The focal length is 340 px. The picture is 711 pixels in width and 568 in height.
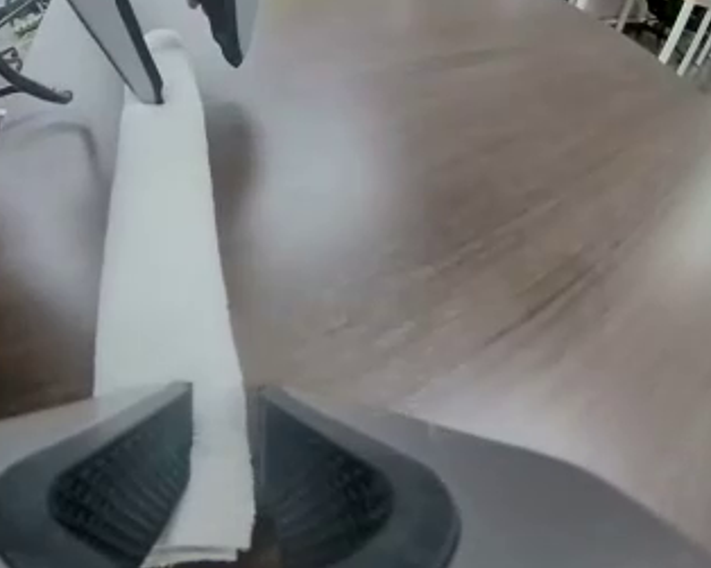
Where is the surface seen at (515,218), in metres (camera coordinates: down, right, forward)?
(-0.033, 0.088, 0.191)

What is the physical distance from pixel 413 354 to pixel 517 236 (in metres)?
0.089

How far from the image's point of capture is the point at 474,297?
16.3cm

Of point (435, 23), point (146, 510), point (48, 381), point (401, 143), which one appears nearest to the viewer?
point (146, 510)

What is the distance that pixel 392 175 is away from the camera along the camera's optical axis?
19.1 cm

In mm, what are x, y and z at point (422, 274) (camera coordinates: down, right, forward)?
(-4, 30, 164)

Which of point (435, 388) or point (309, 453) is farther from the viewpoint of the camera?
point (435, 388)

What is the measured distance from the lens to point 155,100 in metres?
0.162

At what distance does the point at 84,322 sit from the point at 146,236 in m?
0.050

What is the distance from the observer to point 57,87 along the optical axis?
0.642ft

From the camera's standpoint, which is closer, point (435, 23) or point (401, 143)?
point (401, 143)

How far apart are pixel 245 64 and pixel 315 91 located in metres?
0.073

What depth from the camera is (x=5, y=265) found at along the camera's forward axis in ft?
0.395

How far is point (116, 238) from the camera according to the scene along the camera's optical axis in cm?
12.7

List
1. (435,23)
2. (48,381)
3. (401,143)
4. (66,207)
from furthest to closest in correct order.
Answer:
1. (435,23)
2. (401,143)
3. (66,207)
4. (48,381)

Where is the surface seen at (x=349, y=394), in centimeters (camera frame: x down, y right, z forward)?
(4.2, -0.1, 13.4)

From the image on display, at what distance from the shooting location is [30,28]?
5.184ft

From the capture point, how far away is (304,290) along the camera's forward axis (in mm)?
150

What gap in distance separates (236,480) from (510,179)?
20.7 centimetres

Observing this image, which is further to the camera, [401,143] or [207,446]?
[401,143]

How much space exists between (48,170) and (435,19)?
0.400 meters

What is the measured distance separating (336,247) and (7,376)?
16.5 cm

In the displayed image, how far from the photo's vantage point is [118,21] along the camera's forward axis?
0.115 metres
